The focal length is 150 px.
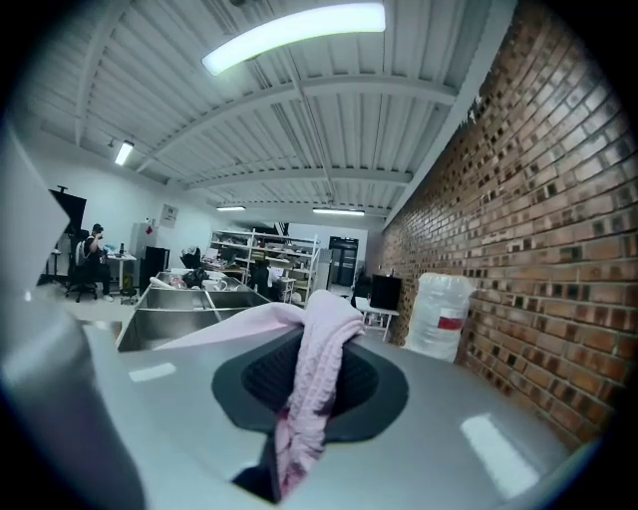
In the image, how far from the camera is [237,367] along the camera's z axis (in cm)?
4.9

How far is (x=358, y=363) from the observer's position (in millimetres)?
65

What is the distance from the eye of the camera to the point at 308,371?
75 millimetres

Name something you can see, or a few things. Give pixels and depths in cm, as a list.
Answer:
- pink cloth (310, 379): 7.4 cm

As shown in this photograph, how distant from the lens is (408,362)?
0.186 ft

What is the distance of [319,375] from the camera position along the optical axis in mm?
73
